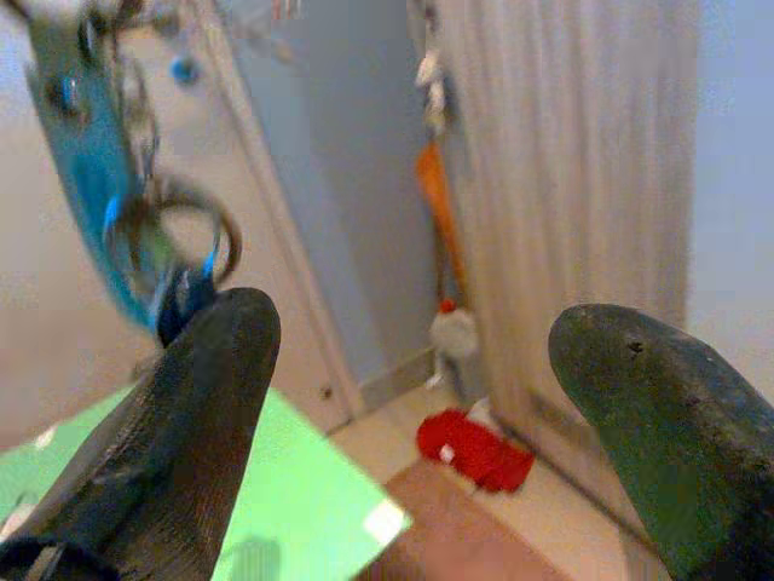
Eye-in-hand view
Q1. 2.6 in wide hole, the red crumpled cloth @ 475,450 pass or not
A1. nope

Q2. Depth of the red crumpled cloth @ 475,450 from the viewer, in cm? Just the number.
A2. 102.6

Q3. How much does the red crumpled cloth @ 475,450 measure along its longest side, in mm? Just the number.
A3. 265

